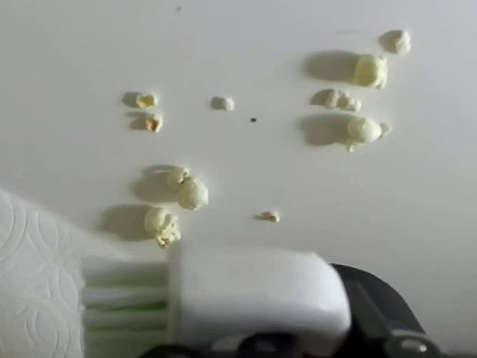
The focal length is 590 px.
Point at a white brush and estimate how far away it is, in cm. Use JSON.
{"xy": [227, 292], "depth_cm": 13.5}
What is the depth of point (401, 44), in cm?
28.4
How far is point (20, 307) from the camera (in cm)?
34.3
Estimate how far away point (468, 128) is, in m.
0.310
